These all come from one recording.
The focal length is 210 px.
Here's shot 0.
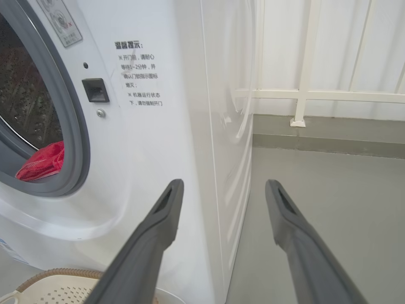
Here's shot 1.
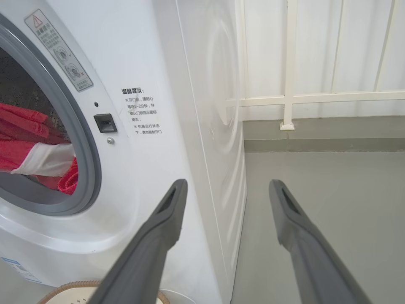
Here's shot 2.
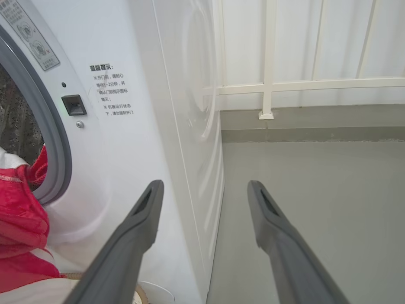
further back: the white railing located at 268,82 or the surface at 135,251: the white railing located at 268,82
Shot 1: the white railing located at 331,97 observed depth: 0.876 m
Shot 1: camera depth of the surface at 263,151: 0.990 m
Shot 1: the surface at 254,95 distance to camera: 0.994 m
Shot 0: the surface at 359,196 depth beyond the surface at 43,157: 0.258 m
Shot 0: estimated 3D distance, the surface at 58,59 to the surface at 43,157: 0.255 m
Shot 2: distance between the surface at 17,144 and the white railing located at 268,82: 0.906 m
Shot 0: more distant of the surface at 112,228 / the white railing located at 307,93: the white railing located at 307,93
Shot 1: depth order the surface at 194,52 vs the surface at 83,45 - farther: the surface at 194,52
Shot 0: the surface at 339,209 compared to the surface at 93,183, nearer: the surface at 93,183
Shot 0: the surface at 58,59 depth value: 0.192 m
